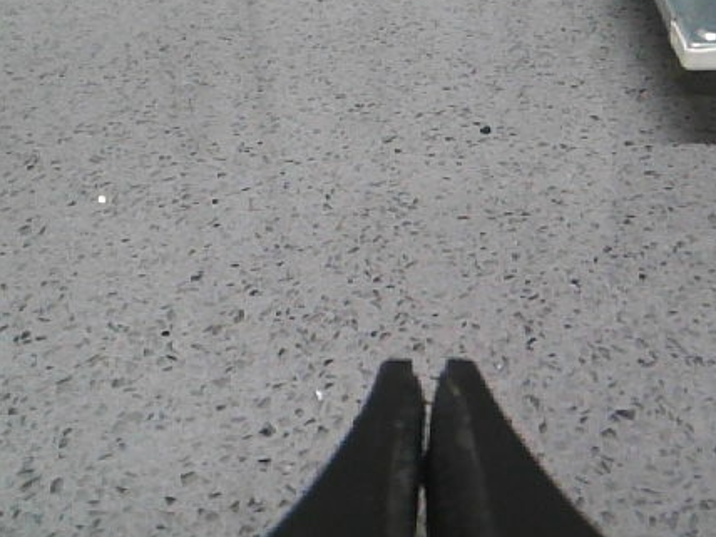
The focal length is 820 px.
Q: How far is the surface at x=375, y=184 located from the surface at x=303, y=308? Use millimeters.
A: 54
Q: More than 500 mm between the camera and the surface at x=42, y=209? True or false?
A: False.
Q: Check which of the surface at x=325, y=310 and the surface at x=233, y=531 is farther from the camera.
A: surface at x=325, y=310
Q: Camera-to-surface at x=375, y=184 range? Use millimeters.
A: 241
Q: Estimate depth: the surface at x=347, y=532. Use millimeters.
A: 75
